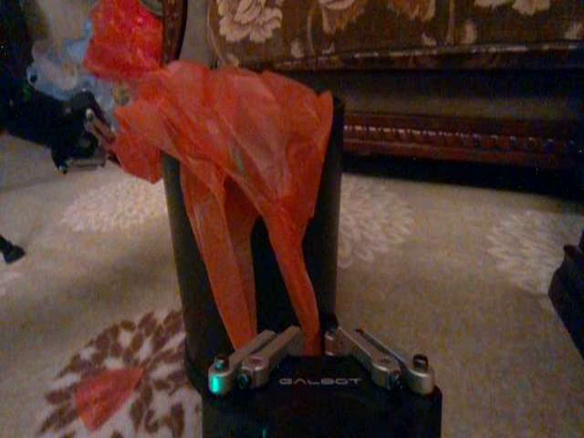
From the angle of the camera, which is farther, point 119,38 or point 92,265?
point 119,38

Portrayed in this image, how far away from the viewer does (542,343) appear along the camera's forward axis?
1.399 feet

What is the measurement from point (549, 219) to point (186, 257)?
2.676 ft

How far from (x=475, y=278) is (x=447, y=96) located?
15.59 inches

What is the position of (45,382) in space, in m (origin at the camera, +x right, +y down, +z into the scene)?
(-0.328, 0.156, 0.388)

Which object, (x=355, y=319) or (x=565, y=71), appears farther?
(x=565, y=71)

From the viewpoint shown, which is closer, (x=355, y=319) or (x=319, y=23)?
(x=355, y=319)

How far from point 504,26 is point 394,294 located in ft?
1.60

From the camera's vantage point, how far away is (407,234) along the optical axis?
0.67 metres

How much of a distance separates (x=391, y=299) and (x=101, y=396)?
0.44 m

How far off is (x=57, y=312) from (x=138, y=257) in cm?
15.7

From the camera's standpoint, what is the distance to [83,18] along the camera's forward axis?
1.94 m

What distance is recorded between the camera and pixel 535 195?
0.80m

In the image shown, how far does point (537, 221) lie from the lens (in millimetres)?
694

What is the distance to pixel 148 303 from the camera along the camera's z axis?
511 millimetres

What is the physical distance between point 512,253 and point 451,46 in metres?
0.36

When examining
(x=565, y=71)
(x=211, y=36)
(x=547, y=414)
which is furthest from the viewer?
(x=211, y=36)

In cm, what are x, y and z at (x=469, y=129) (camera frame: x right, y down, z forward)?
(45.4, -18.6, 76.3)

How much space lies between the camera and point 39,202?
85.2 cm

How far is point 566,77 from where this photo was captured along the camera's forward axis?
2.227 ft

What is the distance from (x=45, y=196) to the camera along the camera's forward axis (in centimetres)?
88.3

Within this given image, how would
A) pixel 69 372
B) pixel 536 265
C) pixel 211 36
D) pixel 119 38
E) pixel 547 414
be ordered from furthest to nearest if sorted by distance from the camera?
pixel 119 38, pixel 211 36, pixel 536 265, pixel 69 372, pixel 547 414

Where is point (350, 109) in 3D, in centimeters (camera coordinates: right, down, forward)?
(16.3, -24.9, 85.4)
